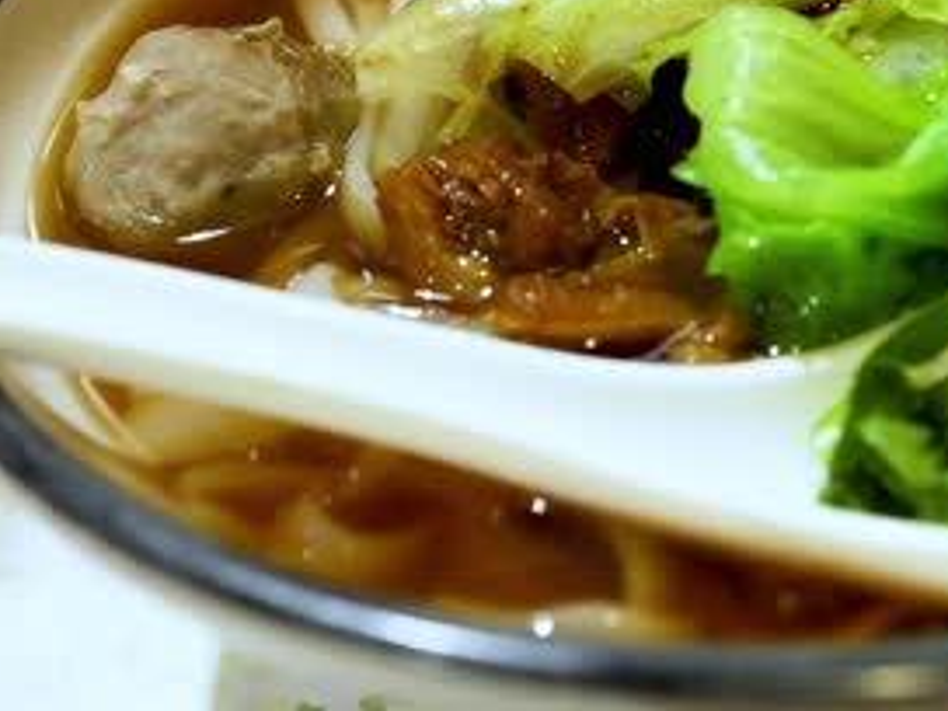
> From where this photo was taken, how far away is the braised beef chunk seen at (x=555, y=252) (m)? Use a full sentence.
The estimated depth of the braised beef chunk seen at (x=555, y=252) from the camera is 0.270 metres.
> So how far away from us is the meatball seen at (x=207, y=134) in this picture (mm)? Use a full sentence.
Seen from the camera, the meatball seen at (x=207, y=134) lies at a depth of 275 millimetres.
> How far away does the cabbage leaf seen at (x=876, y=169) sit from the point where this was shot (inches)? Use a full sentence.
The cabbage leaf seen at (x=876, y=169) is at a depth of 9.8 inches.
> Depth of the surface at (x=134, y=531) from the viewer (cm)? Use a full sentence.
From the viewpoint of this photo, the surface at (x=134, y=531) is 21.6 centimetres away.
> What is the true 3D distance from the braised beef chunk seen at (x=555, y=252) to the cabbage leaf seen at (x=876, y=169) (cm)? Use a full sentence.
The straight-line distance between the braised beef chunk seen at (x=555, y=252) and the cabbage leaf seen at (x=876, y=169) is 3.9 centimetres.
